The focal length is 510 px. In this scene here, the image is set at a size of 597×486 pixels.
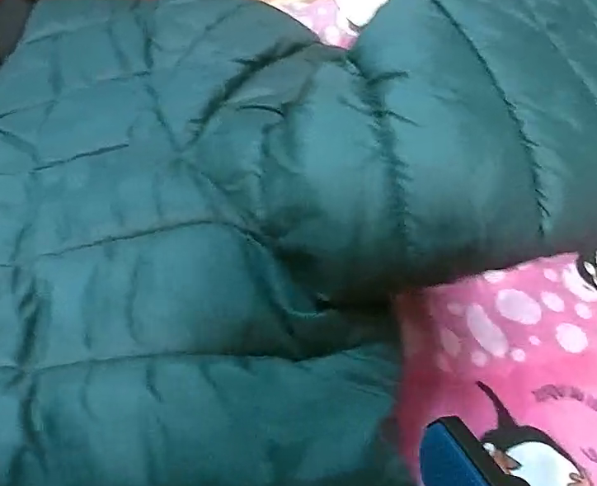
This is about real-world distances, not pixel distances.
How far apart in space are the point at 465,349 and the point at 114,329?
0.120 meters

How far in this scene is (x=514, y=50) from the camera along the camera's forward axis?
6.59 inches

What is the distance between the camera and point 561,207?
0.467 feet

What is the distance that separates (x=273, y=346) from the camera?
0.144m

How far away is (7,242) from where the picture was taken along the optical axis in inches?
6.93

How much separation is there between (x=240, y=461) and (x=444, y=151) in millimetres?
103

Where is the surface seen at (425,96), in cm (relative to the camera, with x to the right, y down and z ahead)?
(4.1, -4.6, 15.4)

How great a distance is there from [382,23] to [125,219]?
0.126 metres

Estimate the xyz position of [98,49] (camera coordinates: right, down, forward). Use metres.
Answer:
(-0.102, -0.105, 0.243)

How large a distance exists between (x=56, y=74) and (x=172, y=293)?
0.162 meters

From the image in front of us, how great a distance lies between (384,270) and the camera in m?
0.141

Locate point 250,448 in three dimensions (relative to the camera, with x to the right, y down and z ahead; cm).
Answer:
(-1.1, 5.2, 12.3)

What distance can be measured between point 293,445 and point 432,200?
76 millimetres

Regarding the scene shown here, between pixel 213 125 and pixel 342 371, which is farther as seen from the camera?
pixel 213 125

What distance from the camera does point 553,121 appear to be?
15.1cm

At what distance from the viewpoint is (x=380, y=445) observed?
123 mm

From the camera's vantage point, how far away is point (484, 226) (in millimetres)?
139

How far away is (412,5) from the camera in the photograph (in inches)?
7.50

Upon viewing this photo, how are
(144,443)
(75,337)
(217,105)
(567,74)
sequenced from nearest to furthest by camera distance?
(144,443) < (75,337) < (567,74) < (217,105)

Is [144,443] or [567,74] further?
[567,74]

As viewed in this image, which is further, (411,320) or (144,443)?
(411,320)

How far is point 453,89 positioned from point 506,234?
49 millimetres

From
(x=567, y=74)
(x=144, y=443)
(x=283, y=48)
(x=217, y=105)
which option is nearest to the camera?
(x=144, y=443)
